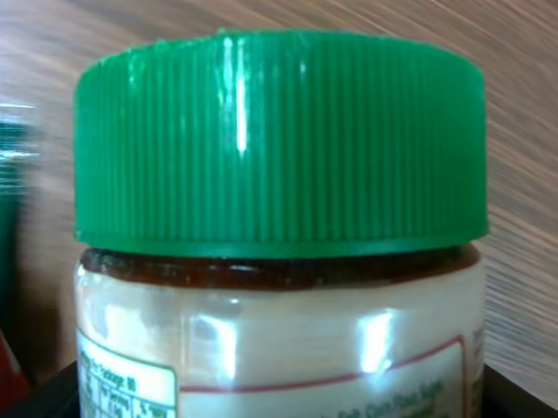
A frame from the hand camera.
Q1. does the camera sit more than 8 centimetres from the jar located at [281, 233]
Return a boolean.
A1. False

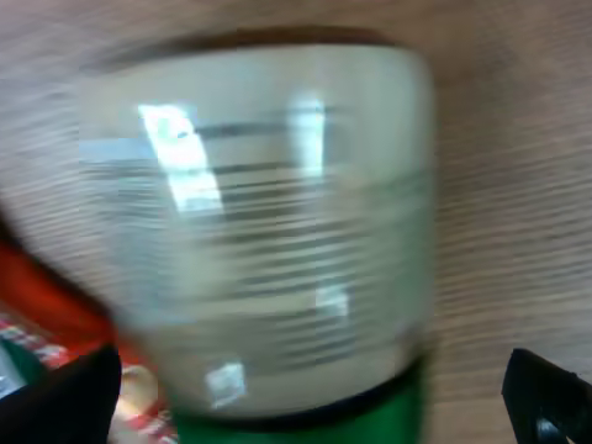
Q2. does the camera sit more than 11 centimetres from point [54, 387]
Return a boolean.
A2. False

